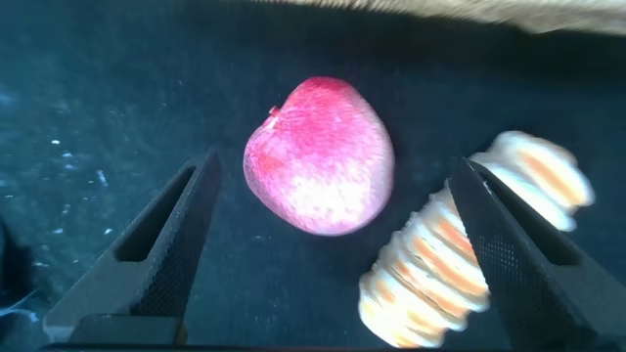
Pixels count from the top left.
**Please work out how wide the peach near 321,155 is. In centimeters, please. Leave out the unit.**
6.5

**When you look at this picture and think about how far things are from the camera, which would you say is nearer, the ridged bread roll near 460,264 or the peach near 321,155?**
peach

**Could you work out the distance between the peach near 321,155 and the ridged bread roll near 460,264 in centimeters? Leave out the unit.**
9.7

